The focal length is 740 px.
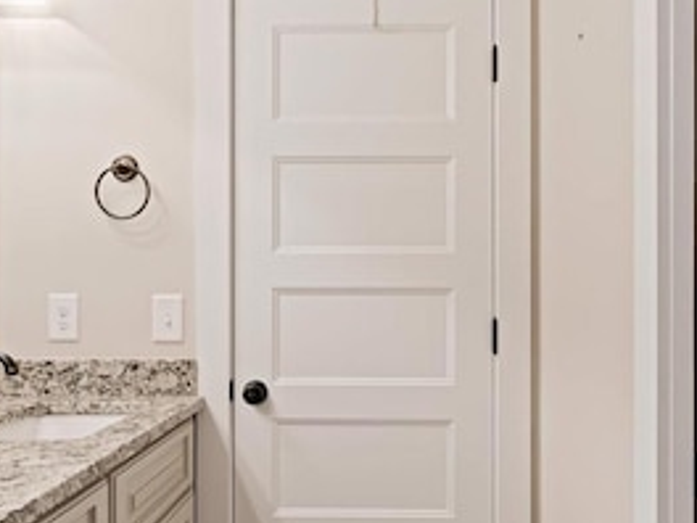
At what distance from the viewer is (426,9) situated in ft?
7.02

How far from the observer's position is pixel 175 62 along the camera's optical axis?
7.12 feet

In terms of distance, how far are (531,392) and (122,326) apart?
1169 millimetres

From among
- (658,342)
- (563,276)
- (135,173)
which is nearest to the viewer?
(658,342)

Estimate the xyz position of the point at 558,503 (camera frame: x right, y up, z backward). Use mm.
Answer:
(529, -612, -1814)

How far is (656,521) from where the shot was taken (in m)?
1.11

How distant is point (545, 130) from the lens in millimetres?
2021

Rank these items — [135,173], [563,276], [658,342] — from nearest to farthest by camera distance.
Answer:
[658,342] → [563,276] → [135,173]

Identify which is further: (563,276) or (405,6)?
(405,6)

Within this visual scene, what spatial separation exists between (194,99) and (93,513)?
125 cm

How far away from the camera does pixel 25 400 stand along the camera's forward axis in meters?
2.08

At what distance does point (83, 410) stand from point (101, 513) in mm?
688

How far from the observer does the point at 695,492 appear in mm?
1100

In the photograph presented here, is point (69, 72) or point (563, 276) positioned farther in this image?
point (69, 72)

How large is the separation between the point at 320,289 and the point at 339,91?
56 cm

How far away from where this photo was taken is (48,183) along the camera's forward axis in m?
2.17

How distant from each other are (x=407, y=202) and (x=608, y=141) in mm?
723

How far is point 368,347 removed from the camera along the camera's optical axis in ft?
6.83

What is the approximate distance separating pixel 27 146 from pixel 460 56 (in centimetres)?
125

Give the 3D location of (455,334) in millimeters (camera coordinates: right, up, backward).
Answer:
(300, -210, -2066)

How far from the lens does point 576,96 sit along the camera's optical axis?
1715 millimetres

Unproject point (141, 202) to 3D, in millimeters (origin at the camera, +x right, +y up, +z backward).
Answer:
(-587, 160, -2152)
